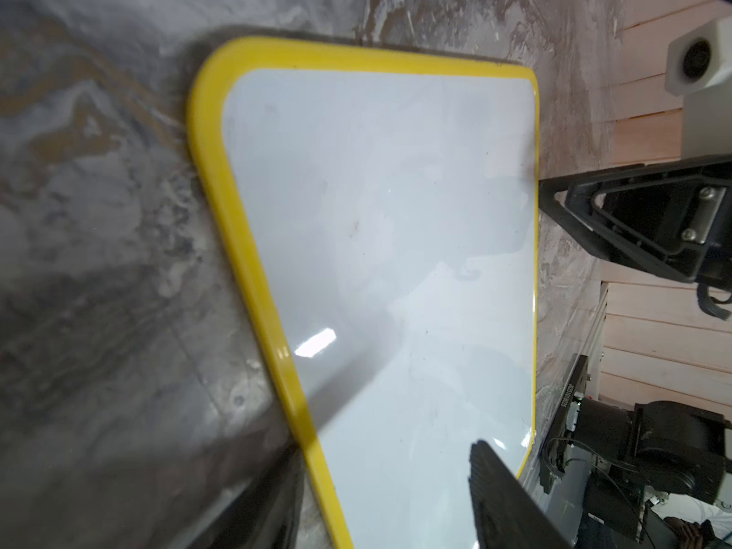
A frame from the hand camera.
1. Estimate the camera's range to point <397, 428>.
12.9cm.
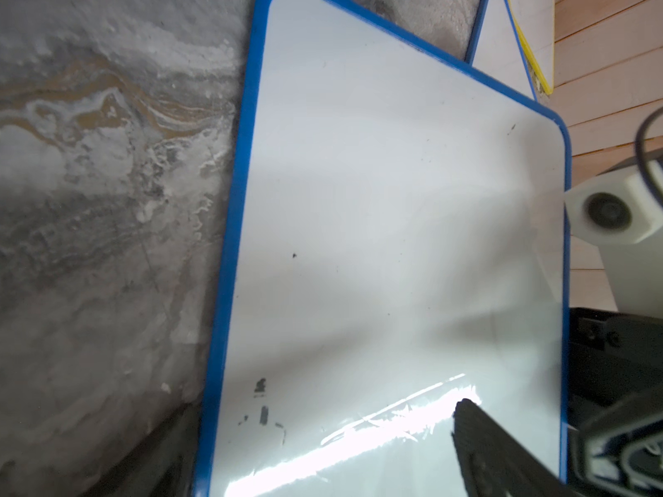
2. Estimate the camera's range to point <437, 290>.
15.2cm.
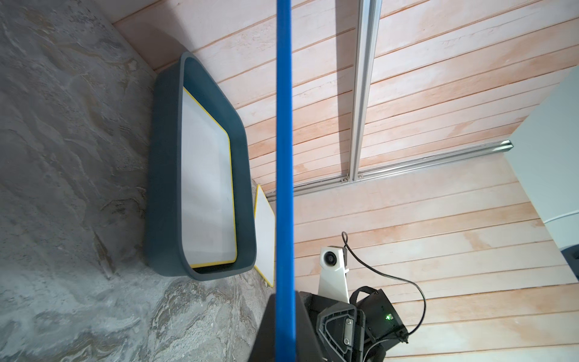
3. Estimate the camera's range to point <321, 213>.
86.0cm.
